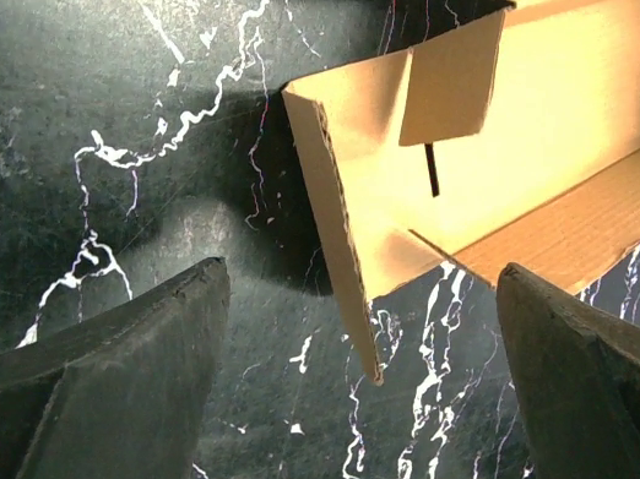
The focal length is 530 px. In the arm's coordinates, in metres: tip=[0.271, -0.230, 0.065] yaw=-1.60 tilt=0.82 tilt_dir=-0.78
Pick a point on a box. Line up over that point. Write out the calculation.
Box: pixel (503, 145)
Spot straight below the gripper: (279, 226)
Offset right in the image: about 0.109 m
Offset up in the image: about 0.018 m
Image right, in the arm's axes = (cos(yaw), sin(yaw)) = (cos(-1.60), sin(-1.60)) = (-0.029, -1.000)
Image up, in the arm's axes = (-sin(yaw), cos(yaw)) = (1.000, -0.029)
Move = offset right * image right + offset up * image up = 0.109 * (-0.029, -1.000) + 0.018 * (1.000, -0.029) = (0.015, -0.110) m
New position = tip + move = (0.271, -0.230) + (0.015, -0.110) = (0.286, -0.340) m
Distance to move = sqrt(0.015^2 + (-0.110)^2) = 0.111 m
Lined up to begin with (within 0.02 m)? 0.111 >= 0.02, so no
